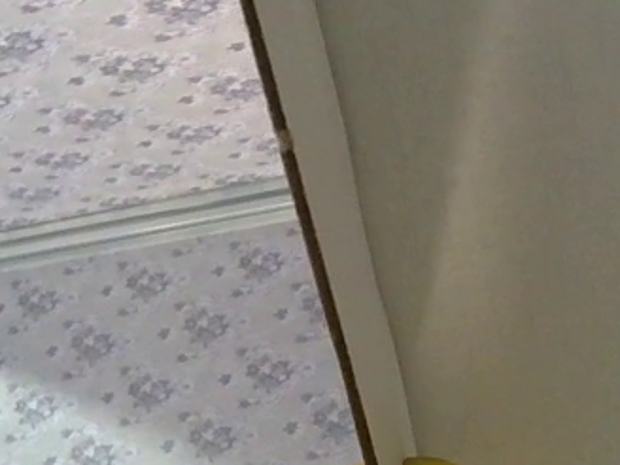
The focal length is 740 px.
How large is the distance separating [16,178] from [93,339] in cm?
19.5

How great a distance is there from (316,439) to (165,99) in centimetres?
35.3

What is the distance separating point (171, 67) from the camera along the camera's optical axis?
1.914ft

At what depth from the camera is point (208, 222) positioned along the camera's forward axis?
82.3 cm

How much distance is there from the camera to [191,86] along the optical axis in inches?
23.99

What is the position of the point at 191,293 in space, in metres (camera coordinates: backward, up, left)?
(-0.815, -0.066, 0.125)

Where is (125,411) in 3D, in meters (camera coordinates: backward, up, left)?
(-0.793, -0.186, 0.190)

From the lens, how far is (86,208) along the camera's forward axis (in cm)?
82.1

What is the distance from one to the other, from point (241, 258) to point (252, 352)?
0.104 meters

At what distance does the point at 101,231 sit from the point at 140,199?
0.225 feet

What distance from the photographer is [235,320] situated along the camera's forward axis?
79.2 centimetres

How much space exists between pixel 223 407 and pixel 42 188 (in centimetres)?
28.5

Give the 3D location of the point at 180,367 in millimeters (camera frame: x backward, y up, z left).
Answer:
(-792, -141, 133)

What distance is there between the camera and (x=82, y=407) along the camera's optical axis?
806mm

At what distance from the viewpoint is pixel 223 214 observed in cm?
81.7

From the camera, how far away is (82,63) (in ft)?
1.868

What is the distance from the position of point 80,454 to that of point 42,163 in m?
0.303

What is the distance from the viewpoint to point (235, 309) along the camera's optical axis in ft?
2.612
